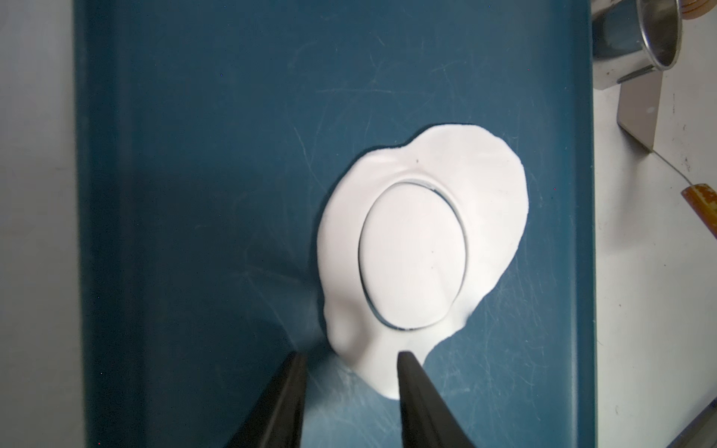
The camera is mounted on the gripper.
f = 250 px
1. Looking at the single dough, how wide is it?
about 5.3 in
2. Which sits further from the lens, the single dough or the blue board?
the single dough
